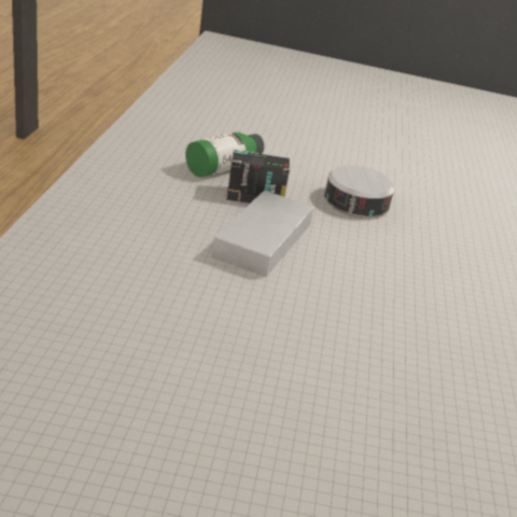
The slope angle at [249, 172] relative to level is 90 deg.
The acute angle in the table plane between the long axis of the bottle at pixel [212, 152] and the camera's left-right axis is 45 deg.
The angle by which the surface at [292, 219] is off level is 1 deg.
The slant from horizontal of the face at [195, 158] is 90 deg.
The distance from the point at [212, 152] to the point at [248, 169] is 2.6 inches.
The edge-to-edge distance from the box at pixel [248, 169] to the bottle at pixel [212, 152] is 0.8 inches.
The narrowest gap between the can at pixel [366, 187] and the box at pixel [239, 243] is 2.2 inches.
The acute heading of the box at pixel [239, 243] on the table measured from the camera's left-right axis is 66 deg.
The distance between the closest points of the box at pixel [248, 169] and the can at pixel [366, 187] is 2.1 inches.
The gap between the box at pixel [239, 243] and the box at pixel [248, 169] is 0.4 inches.
